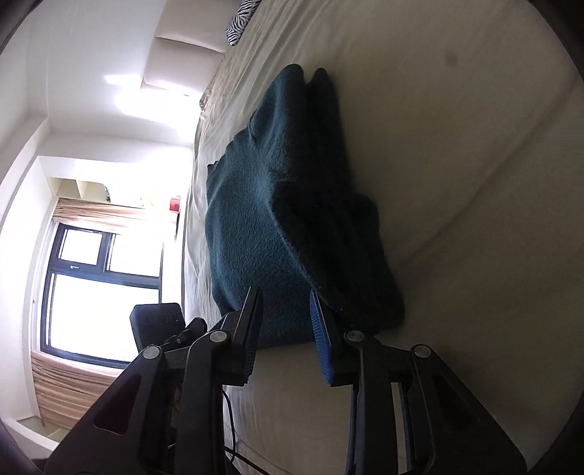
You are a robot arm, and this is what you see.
**How far off is the point at <146, 254> from whoever took this picture, in inches?**
93.4 in

**What depth does the camera see the point at <363, 52> at, in inches?**
4.7 in

**Camera-to-point at <216, 352> range, in inches?**
2.7 in

**From the point at <146, 254>, how far is the point at <392, 303>, in inches?**
113.3 in

**does the point at <398, 302> sit further than 2 in away from the lens**
Yes

**Estimate the distance between the camera and the point at <324, 255>. Report lengths in inches.**
4.3 in

**Need depth of the point at <288, 416> from the camera. Report lengths in inches.**
5.6 in

